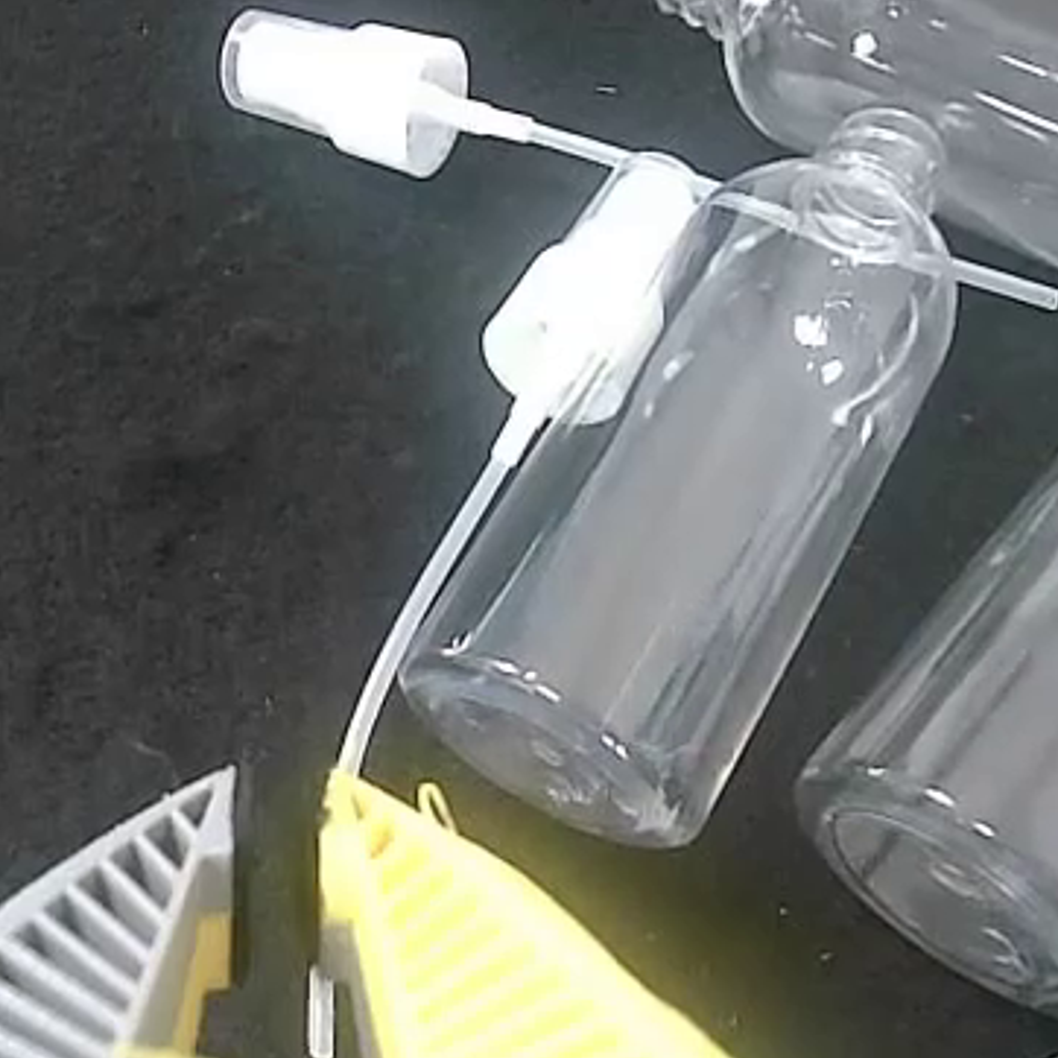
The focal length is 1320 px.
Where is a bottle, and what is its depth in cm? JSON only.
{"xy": [597, 656], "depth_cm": 16.0}
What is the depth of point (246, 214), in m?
0.248
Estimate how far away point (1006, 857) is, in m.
0.143
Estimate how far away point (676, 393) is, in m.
0.181
